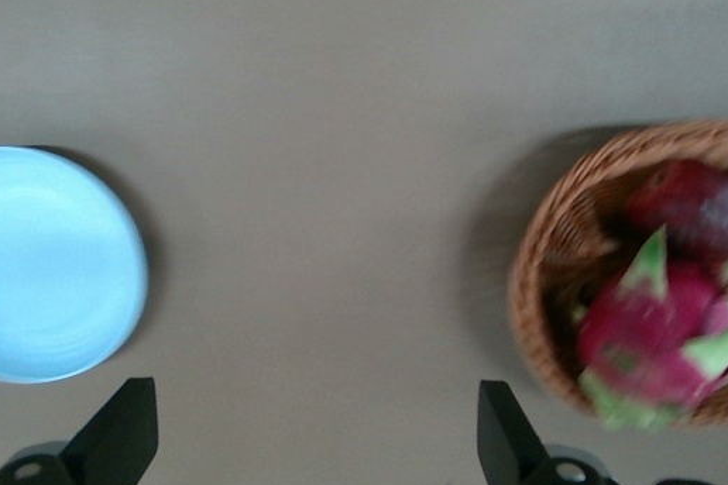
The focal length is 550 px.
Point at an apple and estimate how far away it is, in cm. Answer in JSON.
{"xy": [694, 206], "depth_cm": 39.3}
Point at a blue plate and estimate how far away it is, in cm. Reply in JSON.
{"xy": [20, 262], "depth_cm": 45.2}
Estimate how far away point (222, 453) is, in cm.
49.6
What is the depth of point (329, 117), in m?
0.441
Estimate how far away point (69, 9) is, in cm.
41.8
